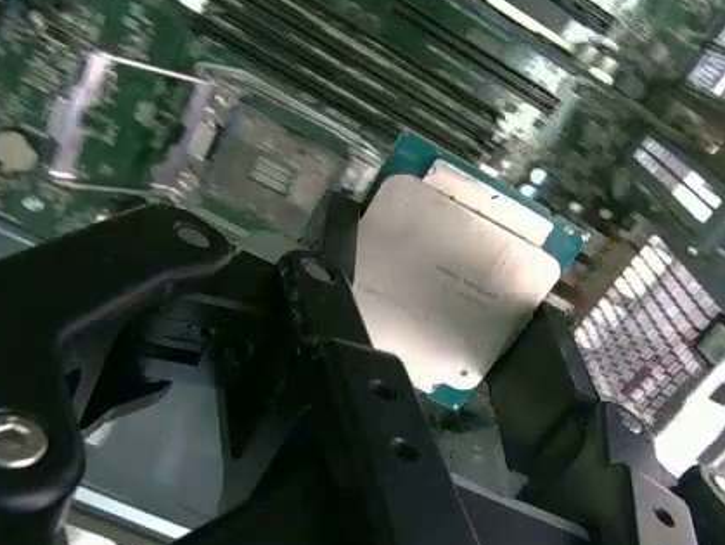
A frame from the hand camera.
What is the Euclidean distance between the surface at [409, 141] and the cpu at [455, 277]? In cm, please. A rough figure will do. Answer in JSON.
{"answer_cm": 3}
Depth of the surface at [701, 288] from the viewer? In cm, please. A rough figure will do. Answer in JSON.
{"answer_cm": 26}
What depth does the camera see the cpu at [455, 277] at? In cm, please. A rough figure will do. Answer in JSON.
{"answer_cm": 15}
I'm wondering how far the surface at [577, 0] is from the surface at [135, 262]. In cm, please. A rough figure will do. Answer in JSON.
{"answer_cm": 27}
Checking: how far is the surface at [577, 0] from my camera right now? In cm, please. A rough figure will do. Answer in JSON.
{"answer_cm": 30}
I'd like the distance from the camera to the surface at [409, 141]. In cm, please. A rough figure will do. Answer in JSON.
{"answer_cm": 14}
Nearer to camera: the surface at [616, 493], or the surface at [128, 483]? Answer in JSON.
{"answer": "surface at [616, 493]"}
